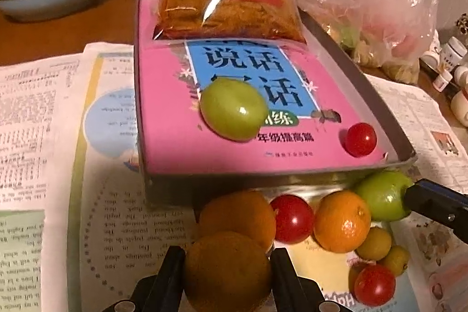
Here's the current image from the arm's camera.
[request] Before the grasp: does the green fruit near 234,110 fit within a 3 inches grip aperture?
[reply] yes
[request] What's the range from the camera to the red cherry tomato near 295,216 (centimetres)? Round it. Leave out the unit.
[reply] 16
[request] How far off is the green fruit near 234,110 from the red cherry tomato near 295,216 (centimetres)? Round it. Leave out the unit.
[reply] 8
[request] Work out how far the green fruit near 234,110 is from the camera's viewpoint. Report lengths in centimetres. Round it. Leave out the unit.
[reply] 17
